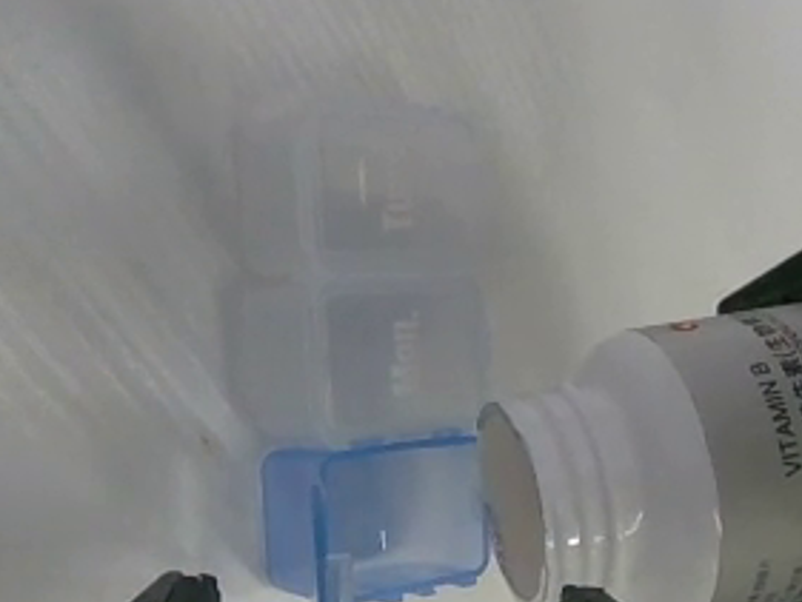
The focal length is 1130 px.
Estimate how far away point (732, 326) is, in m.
0.177
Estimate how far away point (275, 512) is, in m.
0.199
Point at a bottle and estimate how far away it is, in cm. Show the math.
Position in the image: (760, 460)
Edges: (746, 311), (795, 601)
Size in pixels = sqrt((795 - 746)^2 + (601 - 311)^2) = 294 px
Real size ≈ 4.7 cm
Distance from the camera = focal length * real size / size in pixels = 1130 * 4.7 / 294 = 18.1 cm
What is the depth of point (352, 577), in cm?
19.2
